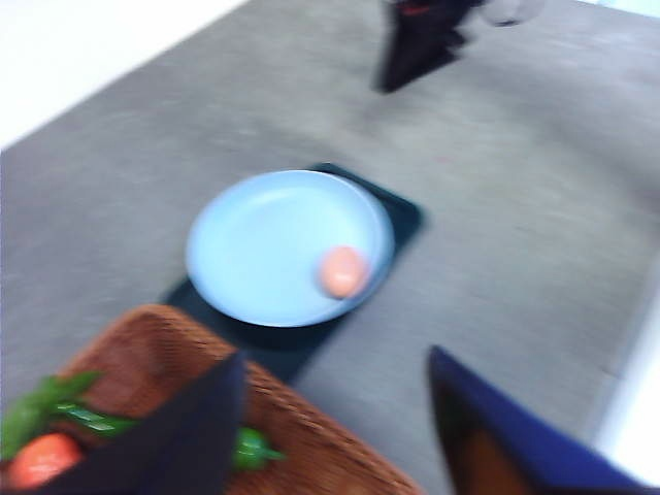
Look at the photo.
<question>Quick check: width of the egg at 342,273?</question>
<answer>5.0cm</answer>
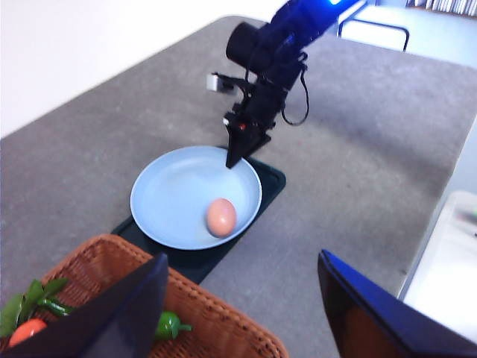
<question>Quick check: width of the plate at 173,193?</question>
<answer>20.4cm</answer>
